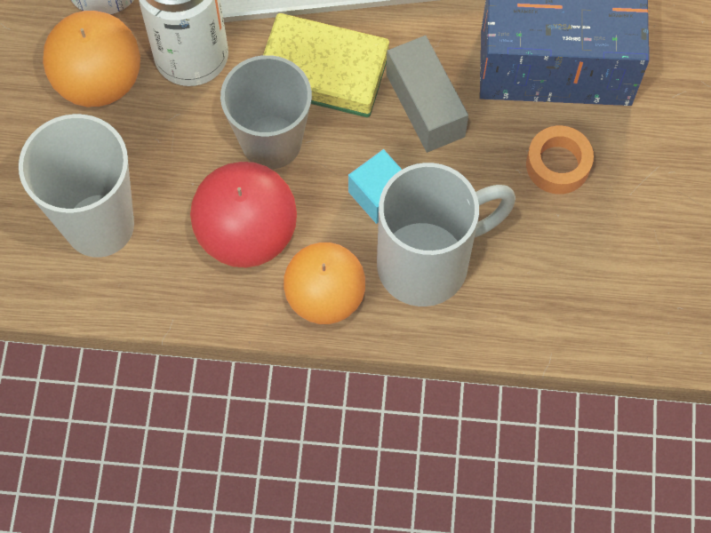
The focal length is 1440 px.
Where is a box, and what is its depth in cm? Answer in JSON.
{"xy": [563, 51], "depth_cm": 108.9}
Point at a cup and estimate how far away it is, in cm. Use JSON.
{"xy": [80, 178], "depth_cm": 109.7}
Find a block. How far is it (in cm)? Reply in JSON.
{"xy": [371, 182], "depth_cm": 109.4}
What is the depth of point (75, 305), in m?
1.095
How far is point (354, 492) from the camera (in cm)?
188.9
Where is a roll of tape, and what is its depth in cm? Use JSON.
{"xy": [561, 140], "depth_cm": 113.3}
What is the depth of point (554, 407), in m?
1.931
